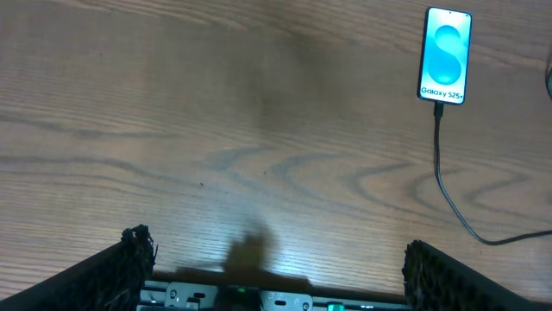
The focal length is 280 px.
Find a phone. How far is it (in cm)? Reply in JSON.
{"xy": [447, 31], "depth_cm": 45.3}
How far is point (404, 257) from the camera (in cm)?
42.1
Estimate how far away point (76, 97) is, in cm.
41.6
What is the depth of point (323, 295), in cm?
40.9
